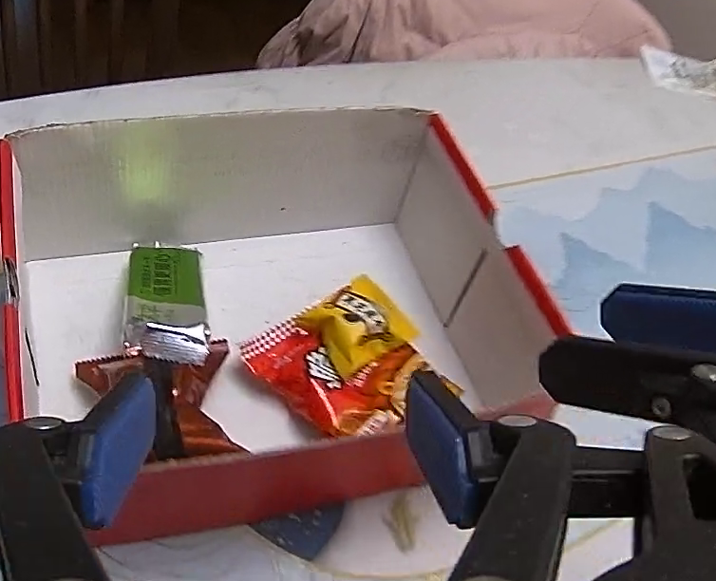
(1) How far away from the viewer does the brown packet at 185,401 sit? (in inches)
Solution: 13.9 in
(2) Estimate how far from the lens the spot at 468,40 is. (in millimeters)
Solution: 882 mm
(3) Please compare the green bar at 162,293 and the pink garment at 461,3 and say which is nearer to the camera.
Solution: the green bar
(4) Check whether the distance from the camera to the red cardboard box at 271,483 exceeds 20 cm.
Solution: yes
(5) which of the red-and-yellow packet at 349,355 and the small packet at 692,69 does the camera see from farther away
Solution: the small packet
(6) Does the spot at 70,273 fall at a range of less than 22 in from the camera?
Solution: yes
